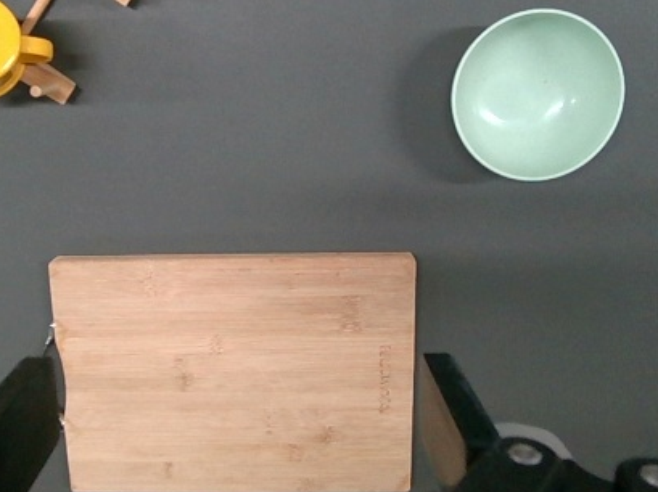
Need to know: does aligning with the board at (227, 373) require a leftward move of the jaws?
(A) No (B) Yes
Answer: B
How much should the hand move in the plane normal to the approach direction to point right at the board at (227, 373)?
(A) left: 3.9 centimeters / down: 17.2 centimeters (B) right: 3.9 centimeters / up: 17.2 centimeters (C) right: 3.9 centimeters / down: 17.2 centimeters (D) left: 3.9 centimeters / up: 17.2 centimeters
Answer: A
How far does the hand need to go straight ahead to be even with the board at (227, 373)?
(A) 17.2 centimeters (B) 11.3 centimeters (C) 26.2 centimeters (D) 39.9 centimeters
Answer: D
